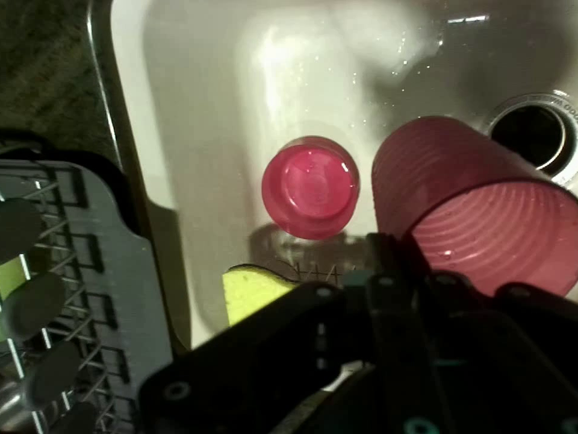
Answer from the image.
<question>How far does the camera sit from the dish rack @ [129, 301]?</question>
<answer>~42.3 cm</answer>
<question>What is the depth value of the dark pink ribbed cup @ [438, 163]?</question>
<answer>~16.1 cm</answer>
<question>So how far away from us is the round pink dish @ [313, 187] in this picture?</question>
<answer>~57.4 cm</answer>
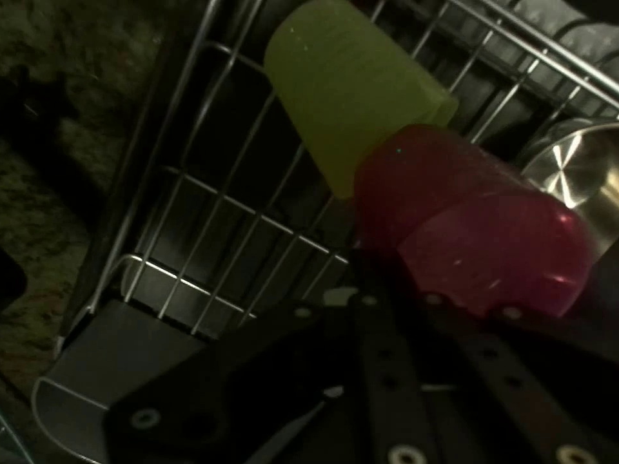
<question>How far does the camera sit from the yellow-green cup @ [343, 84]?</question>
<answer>~21.0 cm</answer>
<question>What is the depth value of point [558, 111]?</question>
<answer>~30.2 cm</answer>
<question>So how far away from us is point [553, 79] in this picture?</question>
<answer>~30.4 cm</answer>
